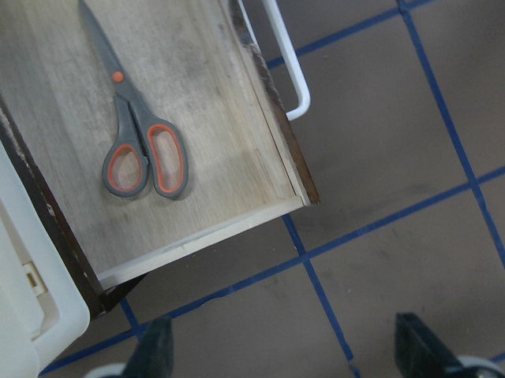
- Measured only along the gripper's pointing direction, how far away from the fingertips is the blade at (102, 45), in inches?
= 7.6
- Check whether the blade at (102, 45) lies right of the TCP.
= No.
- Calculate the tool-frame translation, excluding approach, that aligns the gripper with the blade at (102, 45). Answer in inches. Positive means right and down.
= [-6.0, -6.8]
